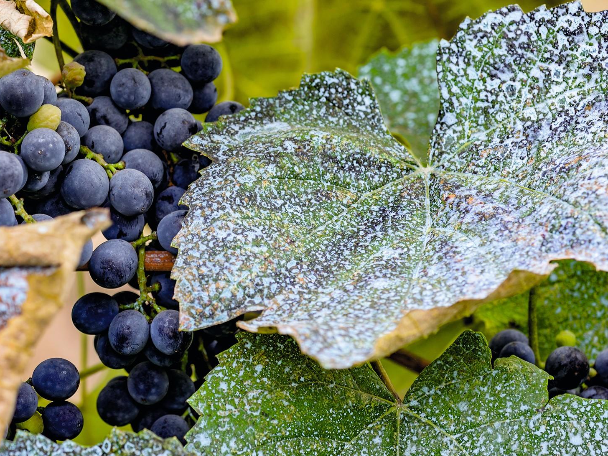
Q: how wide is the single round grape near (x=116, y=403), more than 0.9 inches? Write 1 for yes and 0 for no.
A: 0
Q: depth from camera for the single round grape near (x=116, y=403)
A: 310 millimetres
